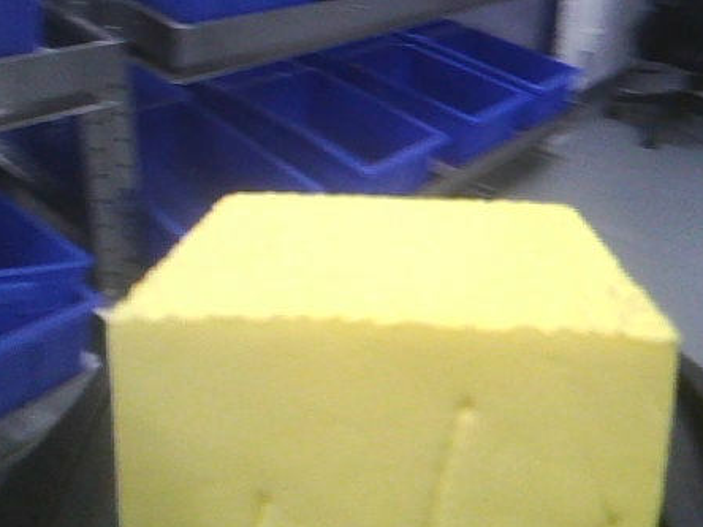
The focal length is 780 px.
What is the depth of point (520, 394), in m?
0.08
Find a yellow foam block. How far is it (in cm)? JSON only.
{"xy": [390, 312], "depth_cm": 7.8}
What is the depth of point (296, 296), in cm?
8.0
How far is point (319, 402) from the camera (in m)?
0.08
